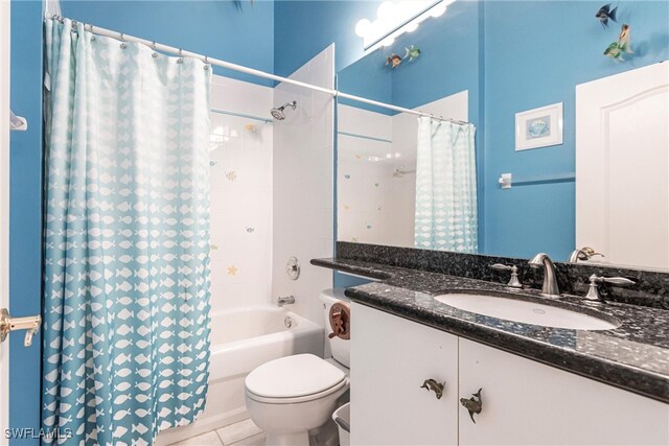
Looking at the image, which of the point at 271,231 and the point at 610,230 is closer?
the point at 610,230

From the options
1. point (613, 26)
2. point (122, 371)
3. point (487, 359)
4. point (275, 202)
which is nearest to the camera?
point (487, 359)

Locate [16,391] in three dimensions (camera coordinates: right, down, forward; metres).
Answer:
(-0.93, 0.49, 0.96)

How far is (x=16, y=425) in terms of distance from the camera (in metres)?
0.97

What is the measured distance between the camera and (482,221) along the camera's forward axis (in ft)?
3.99

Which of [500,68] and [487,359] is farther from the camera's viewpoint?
[500,68]

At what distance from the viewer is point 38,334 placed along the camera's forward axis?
46.0 inches

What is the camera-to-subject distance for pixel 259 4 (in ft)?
8.46

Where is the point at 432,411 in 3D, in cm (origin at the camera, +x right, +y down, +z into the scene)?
(22, 43, 75)

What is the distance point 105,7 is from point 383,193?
2.11 metres

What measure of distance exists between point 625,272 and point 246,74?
2510 millimetres

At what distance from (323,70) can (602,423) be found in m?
2.07

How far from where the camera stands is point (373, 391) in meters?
0.92

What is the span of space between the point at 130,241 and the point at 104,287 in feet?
0.69

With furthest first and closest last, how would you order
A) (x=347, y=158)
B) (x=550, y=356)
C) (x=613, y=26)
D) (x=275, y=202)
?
1. (x=275, y=202)
2. (x=347, y=158)
3. (x=613, y=26)
4. (x=550, y=356)

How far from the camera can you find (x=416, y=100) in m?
1.48

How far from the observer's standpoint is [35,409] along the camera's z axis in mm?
1161

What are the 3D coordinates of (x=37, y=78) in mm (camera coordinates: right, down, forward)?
(-981, -476, 1077)

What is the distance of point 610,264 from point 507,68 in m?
0.72

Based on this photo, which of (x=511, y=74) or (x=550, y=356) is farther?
(x=511, y=74)

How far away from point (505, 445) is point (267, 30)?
293cm

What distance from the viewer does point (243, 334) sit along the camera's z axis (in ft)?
7.91

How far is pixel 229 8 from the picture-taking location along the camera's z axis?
2.46m
